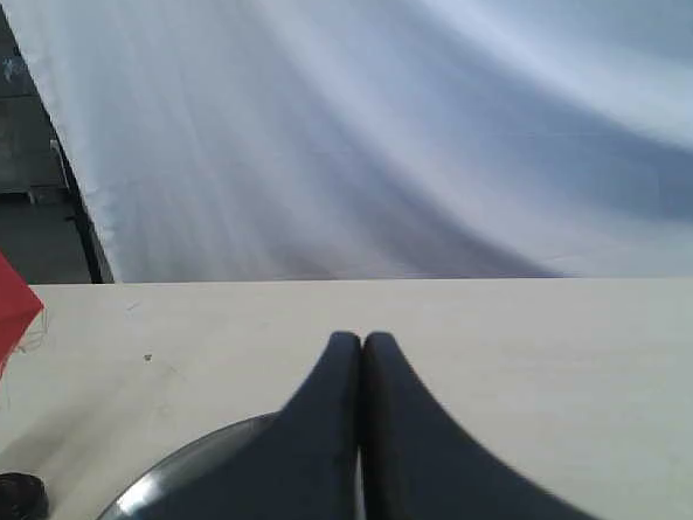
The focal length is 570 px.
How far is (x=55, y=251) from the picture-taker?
3.226 meters

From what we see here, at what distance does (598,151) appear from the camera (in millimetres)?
1039

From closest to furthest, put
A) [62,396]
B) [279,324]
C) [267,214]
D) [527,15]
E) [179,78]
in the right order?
[62,396] < [279,324] < [527,15] < [179,78] < [267,214]

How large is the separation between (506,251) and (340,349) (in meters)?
1.089

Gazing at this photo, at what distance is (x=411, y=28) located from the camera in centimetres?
101.4

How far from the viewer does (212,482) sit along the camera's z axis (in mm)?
65

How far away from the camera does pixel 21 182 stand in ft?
12.959

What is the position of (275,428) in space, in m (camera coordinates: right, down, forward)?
(-0.010, 0.023, 0.080)

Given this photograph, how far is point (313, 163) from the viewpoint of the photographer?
1154 millimetres

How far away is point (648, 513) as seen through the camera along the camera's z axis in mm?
371

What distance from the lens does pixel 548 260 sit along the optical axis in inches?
45.01

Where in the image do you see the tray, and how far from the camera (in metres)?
(160,480), 0.418 metres

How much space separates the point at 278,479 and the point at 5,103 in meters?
4.401

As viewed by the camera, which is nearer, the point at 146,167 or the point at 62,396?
the point at 62,396

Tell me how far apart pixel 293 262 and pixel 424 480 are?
1194mm

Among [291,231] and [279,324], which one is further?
[291,231]

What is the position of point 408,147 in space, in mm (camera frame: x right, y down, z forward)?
(120, -217, 1103)

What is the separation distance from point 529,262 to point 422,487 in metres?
1.143
